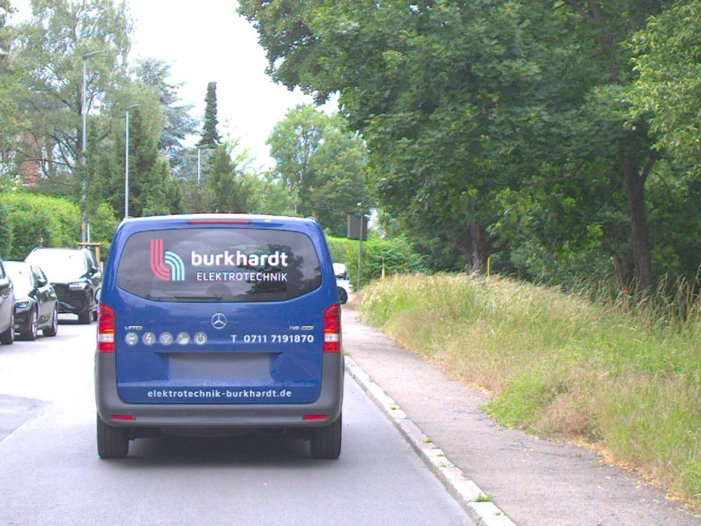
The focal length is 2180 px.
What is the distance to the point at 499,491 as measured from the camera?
45.3 ft

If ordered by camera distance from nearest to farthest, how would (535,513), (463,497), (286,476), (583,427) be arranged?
(535,513), (463,497), (286,476), (583,427)

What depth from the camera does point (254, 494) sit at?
1400 centimetres

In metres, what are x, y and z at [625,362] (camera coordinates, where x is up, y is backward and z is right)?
(-0.93, -20.50, 2.57)

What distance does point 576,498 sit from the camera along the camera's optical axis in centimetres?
1349

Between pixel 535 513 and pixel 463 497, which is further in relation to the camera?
pixel 463 497

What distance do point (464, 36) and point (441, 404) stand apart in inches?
516

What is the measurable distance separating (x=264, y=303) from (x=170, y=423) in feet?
3.52

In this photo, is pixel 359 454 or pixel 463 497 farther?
pixel 359 454

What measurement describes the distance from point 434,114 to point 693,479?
75.7 feet

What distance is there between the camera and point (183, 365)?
1535cm

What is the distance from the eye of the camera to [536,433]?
18.7 m

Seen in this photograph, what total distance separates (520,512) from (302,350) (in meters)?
3.19

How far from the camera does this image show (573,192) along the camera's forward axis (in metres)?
39.2

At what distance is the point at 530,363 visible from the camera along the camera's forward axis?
24.3 meters

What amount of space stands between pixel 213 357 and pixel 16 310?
19.6m

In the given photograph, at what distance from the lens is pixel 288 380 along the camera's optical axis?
1538 cm

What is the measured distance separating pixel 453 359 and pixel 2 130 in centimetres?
3548

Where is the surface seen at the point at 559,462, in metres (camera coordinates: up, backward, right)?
(-1.45, -16.05, 1.54)

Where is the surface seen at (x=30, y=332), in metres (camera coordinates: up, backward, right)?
(-1.17, -36.69, -5.41)

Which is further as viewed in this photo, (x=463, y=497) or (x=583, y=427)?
(x=583, y=427)

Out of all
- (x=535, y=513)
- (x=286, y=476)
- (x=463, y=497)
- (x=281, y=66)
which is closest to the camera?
(x=535, y=513)

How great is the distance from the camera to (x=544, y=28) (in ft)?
114
